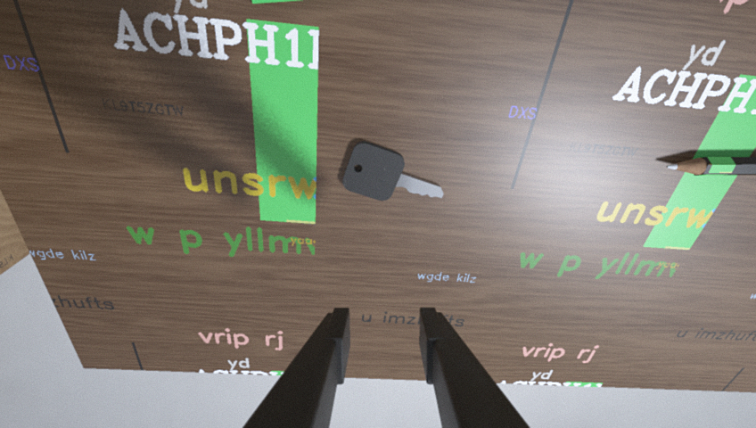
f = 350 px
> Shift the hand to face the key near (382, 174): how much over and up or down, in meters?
0.001 meters to the left, 0.054 meters up
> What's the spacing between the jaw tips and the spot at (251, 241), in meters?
approximately 0.091 meters
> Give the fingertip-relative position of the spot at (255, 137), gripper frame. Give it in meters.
0.058 meters to the left, 0.070 meters up, 0.038 meters forward
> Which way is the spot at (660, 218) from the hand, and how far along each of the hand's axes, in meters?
0.145 meters to the right, 0.030 meters up, 0.063 meters forward
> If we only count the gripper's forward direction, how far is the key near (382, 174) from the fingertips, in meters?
approximately 0.044 meters
